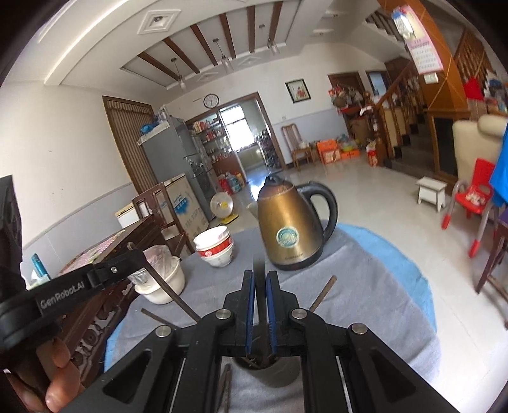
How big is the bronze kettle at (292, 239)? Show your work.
Real size ~ 21.3 cm
Endpoints: (288, 269), (301, 185)
Size in pixels = sqrt((301 - 288)**2 + (269 - 185)**2) = 85 px
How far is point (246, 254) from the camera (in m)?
0.645
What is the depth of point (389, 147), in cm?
232.8
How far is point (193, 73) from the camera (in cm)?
290.4
